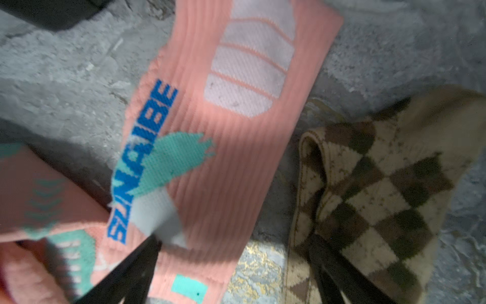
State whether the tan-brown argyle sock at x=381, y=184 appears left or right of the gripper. The side of the gripper that the tan-brown argyle sock at x=381, y=184 is on is the right.
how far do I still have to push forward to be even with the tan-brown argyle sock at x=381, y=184 Along the tool axis, the tan-brown argyle sock at x=381, y=184 sits beyond the tool tip by 2.0 centimeters.
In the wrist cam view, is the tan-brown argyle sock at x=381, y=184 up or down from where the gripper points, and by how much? The up/down move of the end effector in its own frame that lines it up with the tan-brown argyle sock at x=381, y=184 is 2.5 centimeters up.
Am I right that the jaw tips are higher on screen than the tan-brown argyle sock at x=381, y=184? No.
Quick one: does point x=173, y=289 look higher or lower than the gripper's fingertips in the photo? Point x=173, y=289 is lower in the photo.
